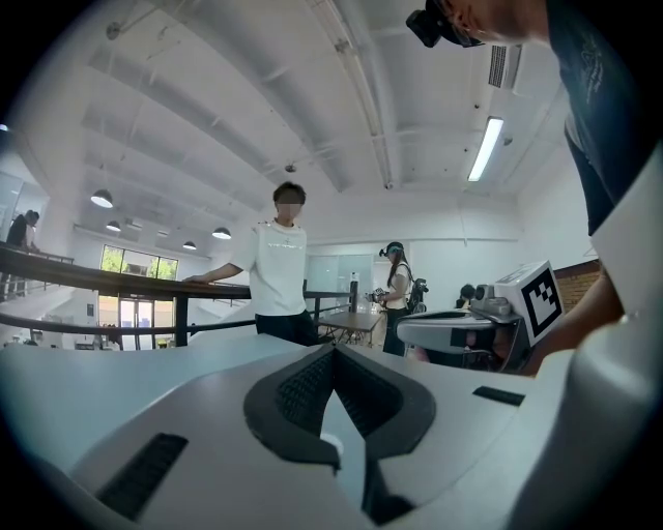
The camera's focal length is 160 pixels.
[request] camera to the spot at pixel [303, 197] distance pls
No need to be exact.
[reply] approx. 108 centimetres
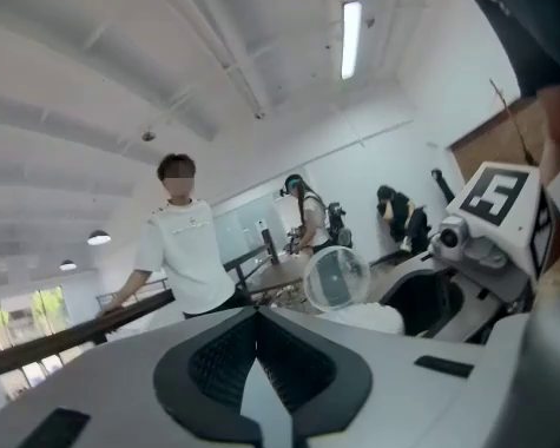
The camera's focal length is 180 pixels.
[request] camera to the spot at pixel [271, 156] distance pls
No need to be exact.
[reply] approx. 322 centimetres
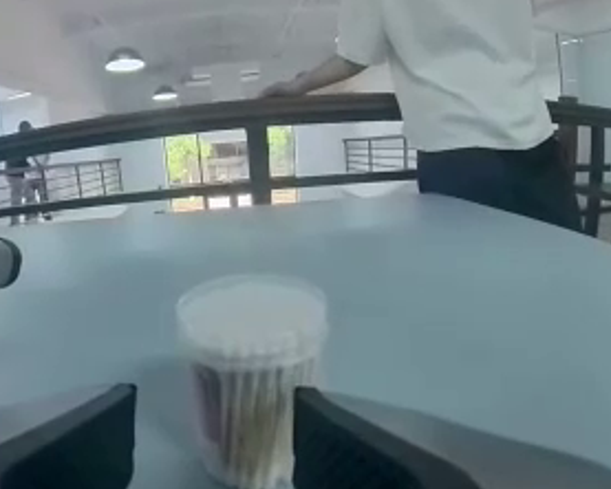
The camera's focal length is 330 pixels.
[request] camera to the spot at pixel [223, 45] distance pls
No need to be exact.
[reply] approx. 508 centimetres
